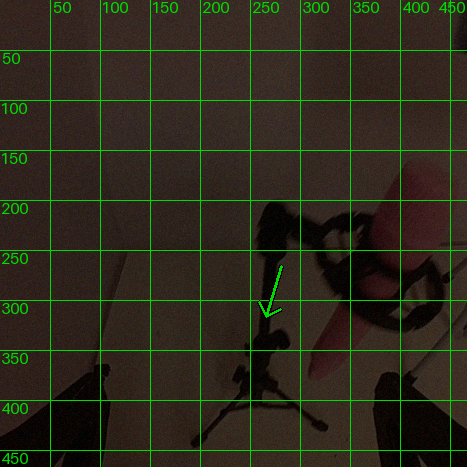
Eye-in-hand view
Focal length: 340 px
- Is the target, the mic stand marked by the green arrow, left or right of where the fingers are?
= right
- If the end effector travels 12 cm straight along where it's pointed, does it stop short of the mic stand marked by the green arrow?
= Yes
